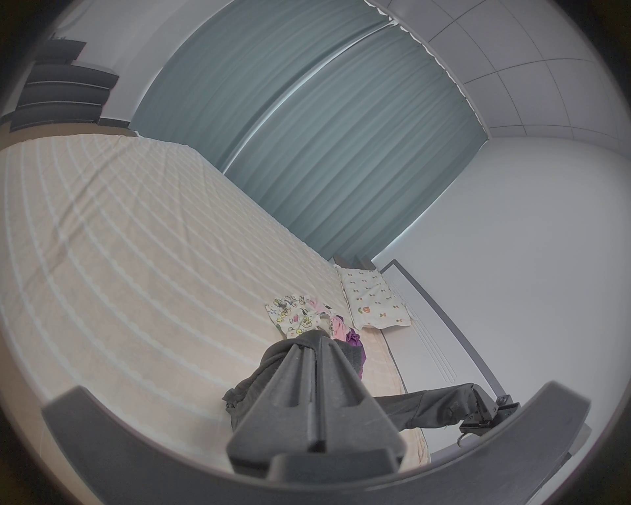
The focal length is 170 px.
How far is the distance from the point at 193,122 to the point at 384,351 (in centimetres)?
253.9

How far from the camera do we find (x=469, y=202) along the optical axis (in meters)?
1.194

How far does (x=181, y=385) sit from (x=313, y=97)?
194.0cm

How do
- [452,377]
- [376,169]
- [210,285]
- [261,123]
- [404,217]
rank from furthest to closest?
[404,217]
[376,169]
[261,123]
[452,377]
[210,285]

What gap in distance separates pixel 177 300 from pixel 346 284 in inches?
44.59

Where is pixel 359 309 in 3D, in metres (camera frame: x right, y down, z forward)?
(0.285, 0.367, 1.041)

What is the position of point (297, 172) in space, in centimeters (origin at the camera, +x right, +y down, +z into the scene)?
(-16.3, -74.7, 150.0)

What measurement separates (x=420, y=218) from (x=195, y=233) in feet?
6.384

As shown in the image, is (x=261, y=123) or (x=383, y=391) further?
(x=261, y=123)

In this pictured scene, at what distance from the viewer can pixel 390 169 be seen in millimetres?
1504

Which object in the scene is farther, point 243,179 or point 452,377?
point 243,179

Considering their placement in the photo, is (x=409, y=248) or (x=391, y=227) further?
(x=391, y=227)

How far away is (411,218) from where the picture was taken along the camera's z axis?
172.1cm

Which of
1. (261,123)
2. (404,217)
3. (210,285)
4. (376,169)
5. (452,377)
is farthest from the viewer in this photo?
(404,217)

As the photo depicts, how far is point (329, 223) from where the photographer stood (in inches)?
67.81

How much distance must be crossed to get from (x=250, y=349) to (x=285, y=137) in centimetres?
162.2

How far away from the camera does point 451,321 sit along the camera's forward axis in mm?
795

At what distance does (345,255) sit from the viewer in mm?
1904

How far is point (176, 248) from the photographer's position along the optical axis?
43.0 cm

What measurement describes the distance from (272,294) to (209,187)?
2.373 feet

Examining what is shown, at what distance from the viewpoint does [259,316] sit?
509 mm

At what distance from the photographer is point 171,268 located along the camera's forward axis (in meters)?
0.378

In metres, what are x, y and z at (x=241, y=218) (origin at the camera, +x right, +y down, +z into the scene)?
(-0.412, -0.191, 0.904)
